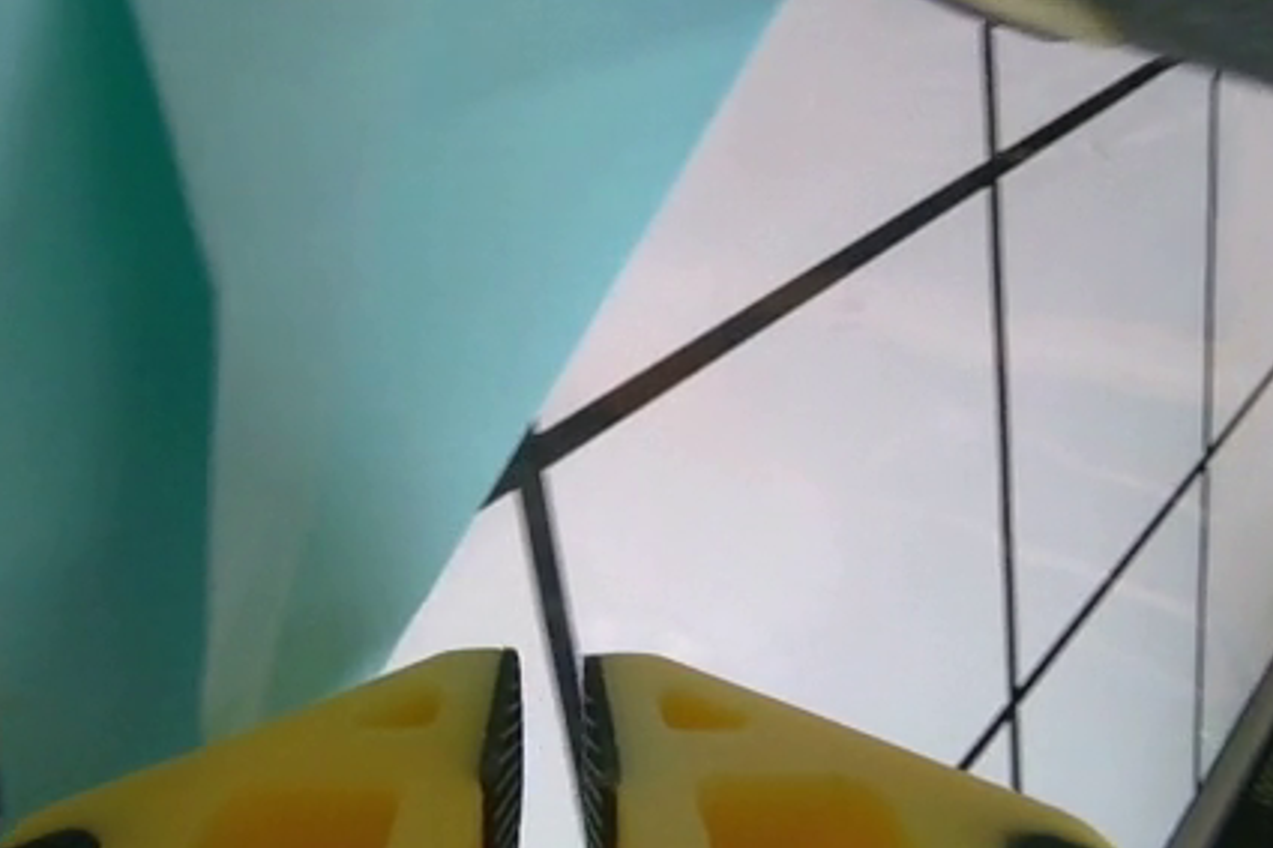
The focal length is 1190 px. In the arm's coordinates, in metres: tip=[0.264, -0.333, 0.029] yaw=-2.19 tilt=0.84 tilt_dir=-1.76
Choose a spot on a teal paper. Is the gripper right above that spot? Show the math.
Teal paper: at (58, 268)
Where the gripper would land: (393, 626)
Error right in the picture ≈ -0.029 m
Error up in the picture ≈ 0.036 m
Picture right, in the arm's axes = (cos(yaw), sin(yaw)) = (cos(-2.19), sin(-2.19)) = (-0.580, -0.814)
Picture up, in the arm's axes = (-sin(yaw), cos(yaw)) = (0.814, -0.580)
Move = error right × picture right + error up × picture up = -0.029 × (-0.580, -0.814) + 0.036 × (0.814, -0.580) = (0.046, 0.003) m
Goal = tip + move = (0.264, -0.333) + (0.046, 0.003) = (0.310, -0.330) m
Length of the move = √(0.046² + 0.003²) = 0.046 m
Lined up (within 0.02 m)? 0.046 ≥ 0.02, so no
